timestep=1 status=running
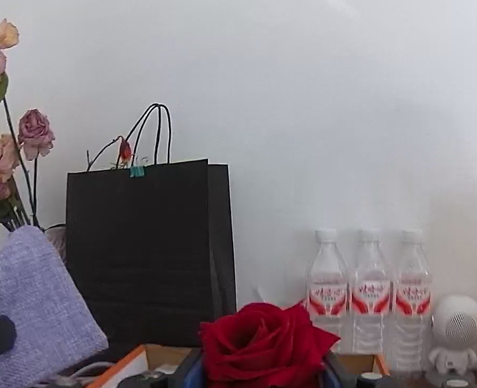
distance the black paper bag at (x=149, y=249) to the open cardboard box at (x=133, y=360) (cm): 15.4
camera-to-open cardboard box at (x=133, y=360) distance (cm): 47.6
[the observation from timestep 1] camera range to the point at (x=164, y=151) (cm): 64.4
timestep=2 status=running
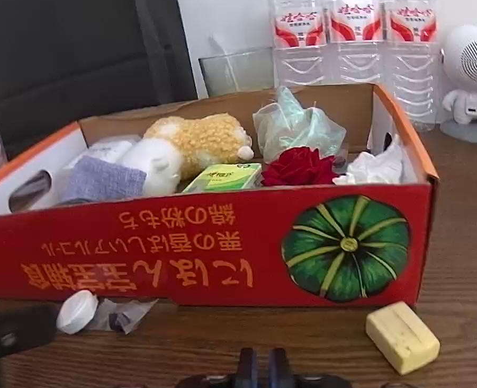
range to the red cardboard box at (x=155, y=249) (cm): 19.4
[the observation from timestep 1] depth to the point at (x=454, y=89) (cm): 53.7
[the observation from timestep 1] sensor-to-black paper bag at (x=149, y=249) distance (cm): 53.6
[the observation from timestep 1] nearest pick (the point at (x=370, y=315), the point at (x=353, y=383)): point at (x=353, y=383)
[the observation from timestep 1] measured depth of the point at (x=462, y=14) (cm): 53.2
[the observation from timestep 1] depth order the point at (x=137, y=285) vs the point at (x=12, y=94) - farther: point at (x=12, y=94)
